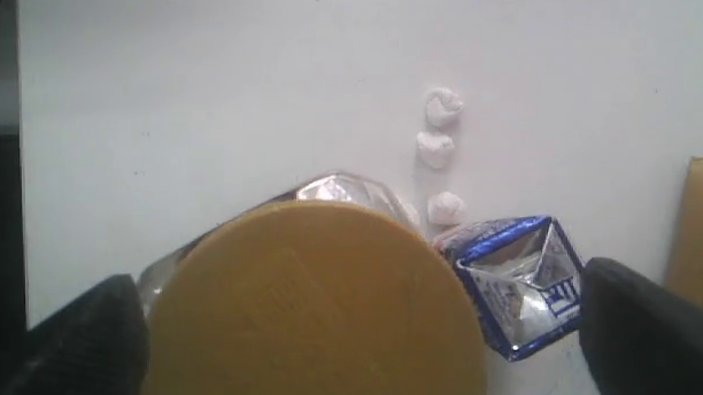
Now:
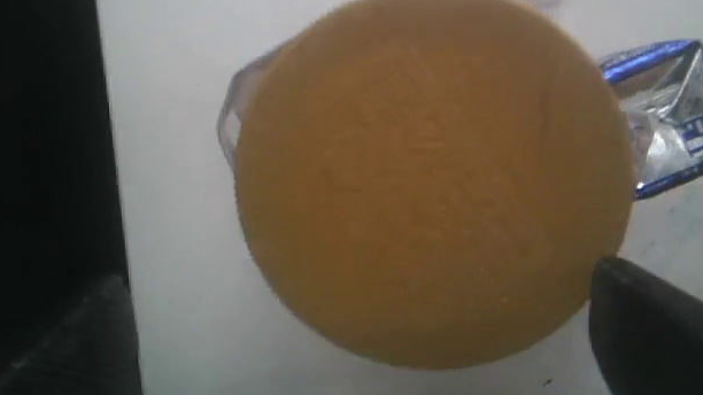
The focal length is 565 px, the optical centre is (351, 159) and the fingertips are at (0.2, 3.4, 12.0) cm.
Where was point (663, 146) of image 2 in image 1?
[531, 310]
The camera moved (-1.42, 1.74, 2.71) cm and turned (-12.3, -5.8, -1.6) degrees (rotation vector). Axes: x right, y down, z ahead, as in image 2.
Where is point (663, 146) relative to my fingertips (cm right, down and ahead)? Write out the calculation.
Same point in image 1: (531, 310)
Lens distortion: small
With the camera's turn undone = (531, 310) rotated by (12.3, 5.8, 1.6) degrees = (586, 194)
Parallax in x = 586 − 663 = -77 px
Pixels from centre = 586 − 351 = 235 px
Depth = (focal length × move right − pixels from centre × move ahead) ÷ parallax = (565 × (-1.42) − 235 × 2.71) ÷ (-77) = (-802.3 − 636.85) ÷ (-77) = -1439.15 ÷ (-77) = 18.7 cm
Right of the camera = (x − centre x) × depth ÷ focal length = (663 − 351) × 18.7 ÷ 565 = 10.3 cm
Down from the camera = (y − centre y) × depth ÷ focal length = (146 − 159) × 18.7 ÷ 565 = -0.4 cm
Offset = (right, down, depth) − fingertips = (10.3, -0.4, 18.7) − (0.2, 3.4, 12.0) = (10.1, -3.8, 6.7) cm
Between the fingers? no
